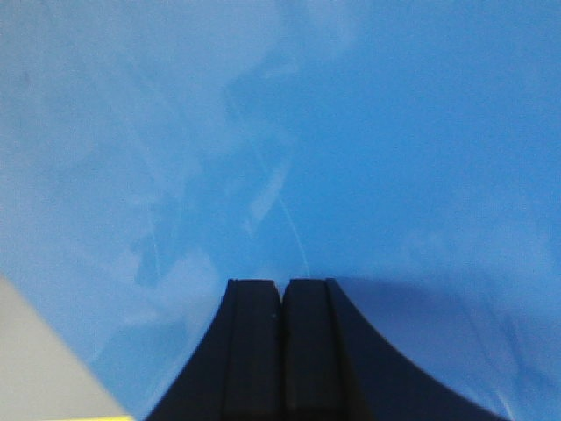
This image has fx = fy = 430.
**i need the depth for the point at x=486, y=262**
11.9 cm

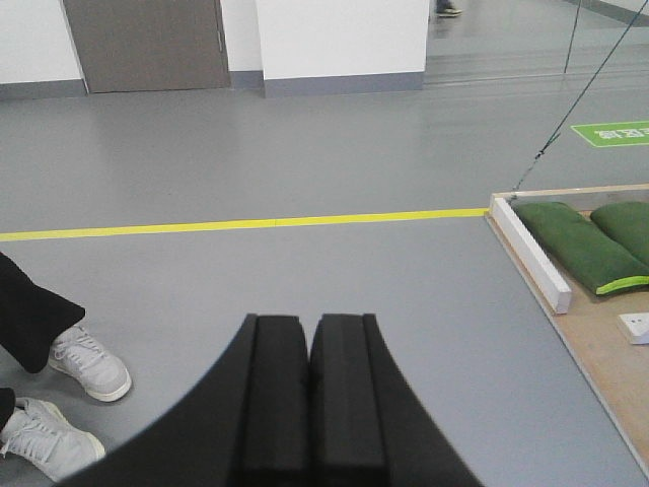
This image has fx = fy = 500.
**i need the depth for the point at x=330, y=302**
141.8 cm

